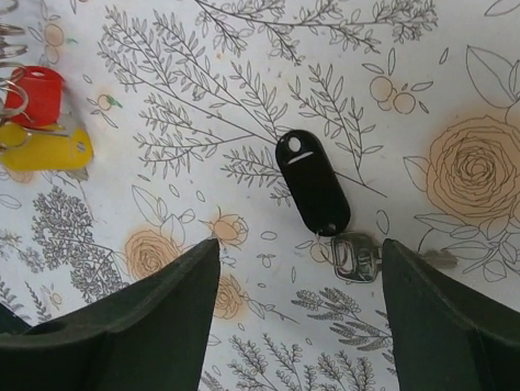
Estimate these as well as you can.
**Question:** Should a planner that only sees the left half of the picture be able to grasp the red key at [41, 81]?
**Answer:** Yes.

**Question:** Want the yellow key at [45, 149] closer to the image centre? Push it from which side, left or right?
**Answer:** Left.

